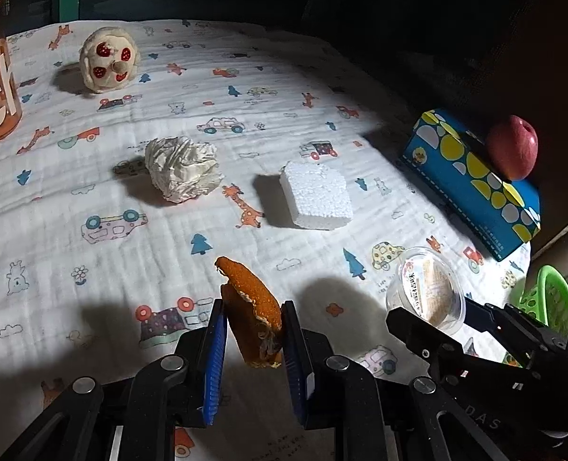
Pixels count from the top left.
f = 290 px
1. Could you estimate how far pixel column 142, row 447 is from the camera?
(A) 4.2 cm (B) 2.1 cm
(A) 4.2 cm
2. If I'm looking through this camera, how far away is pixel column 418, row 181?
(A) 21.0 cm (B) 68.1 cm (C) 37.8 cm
(C) 37.8 cm
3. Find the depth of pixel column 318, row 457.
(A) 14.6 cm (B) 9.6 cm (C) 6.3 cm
(A) 14.6 cm
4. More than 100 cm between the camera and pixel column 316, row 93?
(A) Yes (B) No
(B) No
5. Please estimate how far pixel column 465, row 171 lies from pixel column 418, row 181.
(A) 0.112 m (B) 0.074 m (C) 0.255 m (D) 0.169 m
(B) 0.074 m
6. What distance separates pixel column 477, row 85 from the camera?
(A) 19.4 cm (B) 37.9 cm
(B) 37.9 cm
